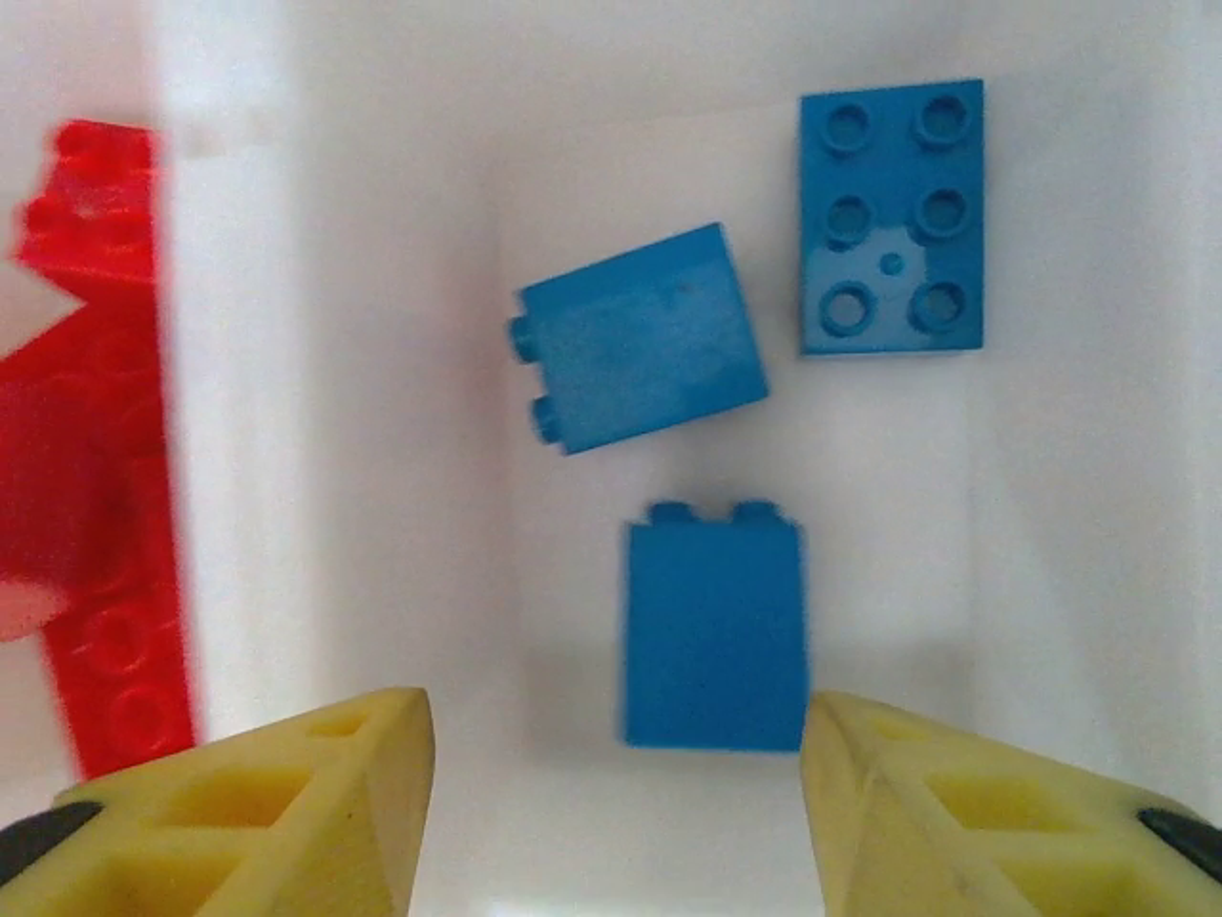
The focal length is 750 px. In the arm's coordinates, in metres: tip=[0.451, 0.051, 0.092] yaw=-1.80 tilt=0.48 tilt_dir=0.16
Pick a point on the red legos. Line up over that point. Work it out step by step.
Red legos: at (86, 440)
Spot straight below the gripper: (661, 642)
Gap right in the image: about -0.096 m
Gap up in the image: about 0.035 m
Image right, in the arm's axes = (cos(yaw), sin(yaw)) = (cos(-1.80), sin(-1.80)) = (-0.227, -0.974)
Image up, in the arm's axes = (-sin(yaw), cos(yaw)) = (0.974, -0.227)
Move = gap right * image right + gap up * image up = -0.096 * (-0.227, -0.974) + 0.035 * (0.974, -0.227) = (0.056, 0.086) m
New position = tip + move = (0.451, 0.051) + (0.056, 0.086) = (0.507, 0.137) m
Length of the move = sqrt(0.056^2 + 0.086^2) = 0.103 m
Lined up to begin with (within 0.02 m)? 0.103 >= 0.02, so no
